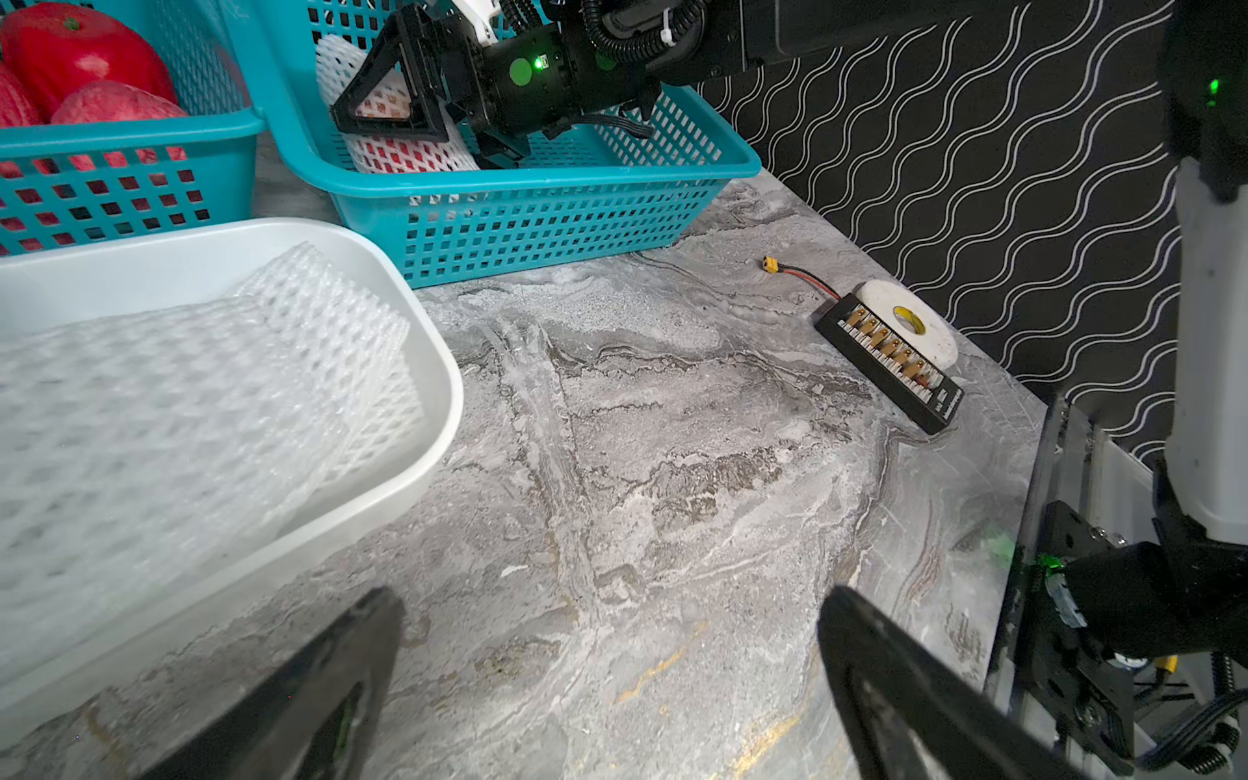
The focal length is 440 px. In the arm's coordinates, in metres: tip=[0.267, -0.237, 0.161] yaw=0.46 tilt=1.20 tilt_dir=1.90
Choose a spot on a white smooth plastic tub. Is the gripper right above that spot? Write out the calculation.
White smooth plastic tub: at (171, 269)
Where the gripper would land: (515, 696)
Offset right in the picture ≈ -0.198 m
Offset up in the picture ≈ 0.148 m
Picture right, in the arm's axes = (cos(yaw), sin(yaw)) = (cos(0.46), sin(0.46)) = (0.896, 0.444)
Picture up, in the arm's axes = (-sin(yaw), cos(yaw)) = (-0.444, 0.896)
Move = offset right × picture right + offset up × picture up = -0.198 × (0.896, 0.444) + 0.148 × (-0.444, 0.896) = (-0.243, 0.045) m
Target = tip + move = (0.267, -0.237) + (-0.243, 0.045) = (0.024, -0.192) m
Distance to move = √((-0.243)² + 0.045²) = 0.247 m
Lined up (within 0.02 m)? 0.247 ≥ 0.02, so no
